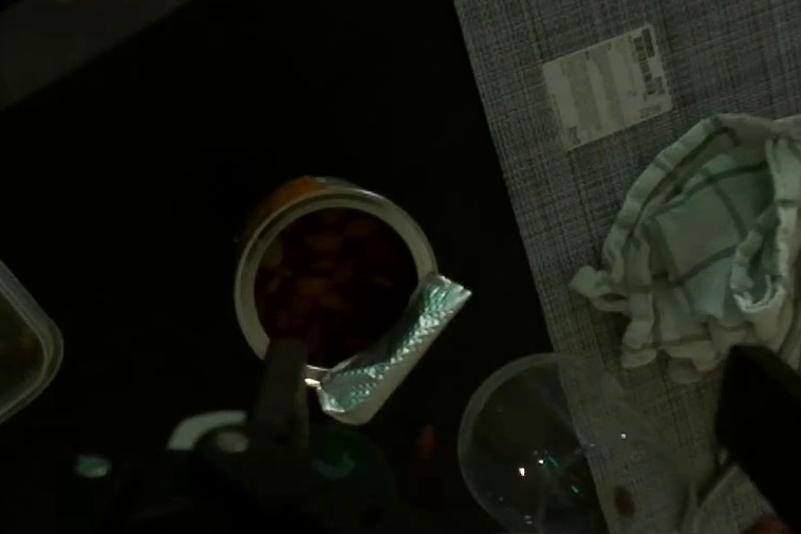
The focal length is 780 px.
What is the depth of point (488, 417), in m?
0.404
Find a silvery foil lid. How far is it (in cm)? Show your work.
Pixel: (356, 385)
Opposite edges: (329, 414), (458, 284)
Span in the image = sqrt((458 - 329)**2 + (414 - 284)**2) = 183 px
Real span ~ 7.5 cm
Distance = focal length * real span / span in the image = 780 * 7.5 / 183 = 32.0 cm
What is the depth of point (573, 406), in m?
0.418
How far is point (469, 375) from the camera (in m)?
0.409
